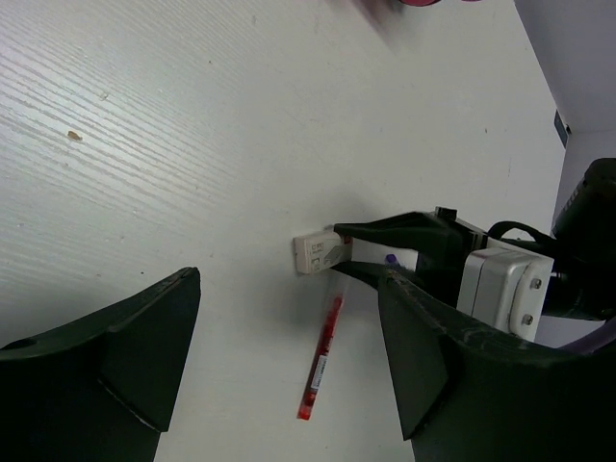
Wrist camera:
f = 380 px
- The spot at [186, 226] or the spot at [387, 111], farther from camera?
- The spot at [387, 111], by depth.
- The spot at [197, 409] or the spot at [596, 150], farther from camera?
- The spot at [596, 150], by depth.
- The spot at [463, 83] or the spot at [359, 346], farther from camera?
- The spot at [463, 83], by depth.
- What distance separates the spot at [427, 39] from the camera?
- 16.9 in, roughly.
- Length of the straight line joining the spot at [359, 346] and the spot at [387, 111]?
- approx 9.6 in
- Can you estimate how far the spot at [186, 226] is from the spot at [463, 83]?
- ~16.6 in
